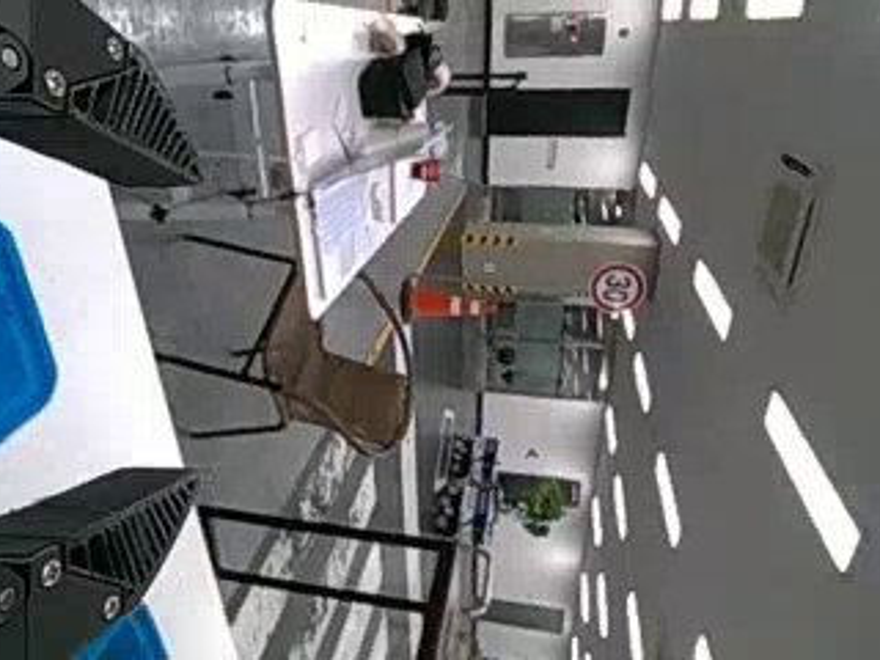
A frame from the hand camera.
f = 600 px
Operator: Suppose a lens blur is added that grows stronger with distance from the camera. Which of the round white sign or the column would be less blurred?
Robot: the round white sign
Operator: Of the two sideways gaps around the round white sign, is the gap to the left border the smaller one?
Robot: no
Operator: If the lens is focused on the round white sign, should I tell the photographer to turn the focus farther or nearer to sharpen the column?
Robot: farther
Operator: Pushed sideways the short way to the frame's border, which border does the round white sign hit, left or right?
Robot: right
